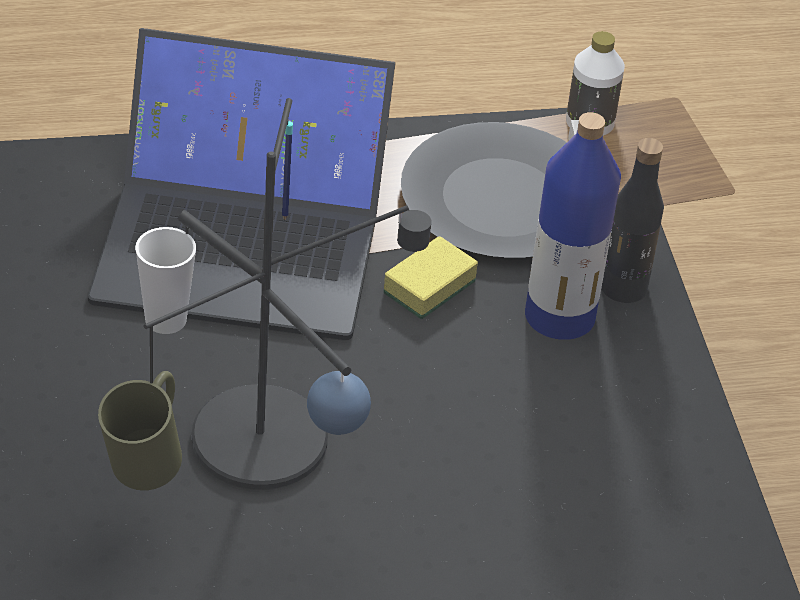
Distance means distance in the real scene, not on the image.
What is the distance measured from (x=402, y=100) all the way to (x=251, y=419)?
5.111 feet

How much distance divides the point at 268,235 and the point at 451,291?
461 mm

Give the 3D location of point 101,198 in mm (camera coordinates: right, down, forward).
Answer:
(-382, -130, 2974)

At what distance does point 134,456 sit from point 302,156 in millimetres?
642

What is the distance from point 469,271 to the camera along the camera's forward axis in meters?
2.88

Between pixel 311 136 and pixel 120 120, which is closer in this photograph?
pixel 311 136

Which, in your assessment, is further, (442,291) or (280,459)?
(442,291)

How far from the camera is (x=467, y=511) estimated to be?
2.64 meters

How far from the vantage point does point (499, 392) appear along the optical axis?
9.108 ft

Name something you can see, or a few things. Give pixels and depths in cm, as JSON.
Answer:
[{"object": "ball", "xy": [338, 403], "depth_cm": 239.6}, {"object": "sponge", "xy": [430, 277], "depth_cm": 286.1}]

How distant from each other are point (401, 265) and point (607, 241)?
0.27m

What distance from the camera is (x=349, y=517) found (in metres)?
2.62

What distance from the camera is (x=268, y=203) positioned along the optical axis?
243.4cm

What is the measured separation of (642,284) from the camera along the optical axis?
2.89 meters

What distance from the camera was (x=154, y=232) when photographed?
2.53 meters

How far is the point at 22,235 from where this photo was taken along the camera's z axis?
2915 mm

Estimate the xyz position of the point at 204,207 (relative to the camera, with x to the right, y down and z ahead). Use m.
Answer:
(-0.248, -0.117, 2.955)

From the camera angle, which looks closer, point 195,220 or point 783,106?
point 195,220
